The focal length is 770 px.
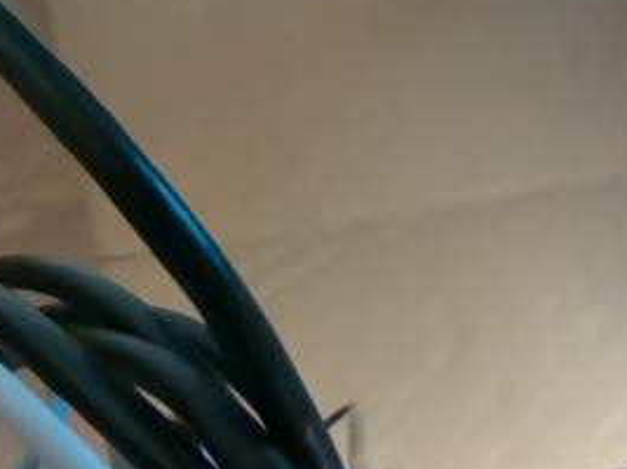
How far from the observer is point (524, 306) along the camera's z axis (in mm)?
986

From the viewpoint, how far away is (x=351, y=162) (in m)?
0.97

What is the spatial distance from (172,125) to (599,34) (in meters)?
0.54

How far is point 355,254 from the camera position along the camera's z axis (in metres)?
0.98

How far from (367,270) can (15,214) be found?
1.416 ft

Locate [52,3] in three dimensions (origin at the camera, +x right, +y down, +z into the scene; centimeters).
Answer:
(-31.4, -27.9, 94.3)

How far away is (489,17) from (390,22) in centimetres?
12.1

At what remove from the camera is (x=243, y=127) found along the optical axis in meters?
0.96

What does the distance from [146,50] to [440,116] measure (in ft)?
1.22

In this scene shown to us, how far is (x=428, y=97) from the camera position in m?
0.95

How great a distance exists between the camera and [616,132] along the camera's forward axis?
95.2 cm

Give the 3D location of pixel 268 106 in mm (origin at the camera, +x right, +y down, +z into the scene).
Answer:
(-54, -158, 959)

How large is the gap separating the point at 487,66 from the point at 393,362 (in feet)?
1.30

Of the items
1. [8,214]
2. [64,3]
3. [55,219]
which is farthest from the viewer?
[64,3]

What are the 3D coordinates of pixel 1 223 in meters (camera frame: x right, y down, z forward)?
(-0.292, -0.009, 0.727)

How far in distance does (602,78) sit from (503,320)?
13.00 inches

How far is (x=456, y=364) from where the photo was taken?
99.8 centimetres

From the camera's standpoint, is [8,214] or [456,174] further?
[456,174]

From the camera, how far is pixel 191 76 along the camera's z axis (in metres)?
0.95

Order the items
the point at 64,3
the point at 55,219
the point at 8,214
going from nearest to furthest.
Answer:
the point at 8,214 < the point at 55,219 < the point at 64,3

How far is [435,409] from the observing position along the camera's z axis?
1.01 meters
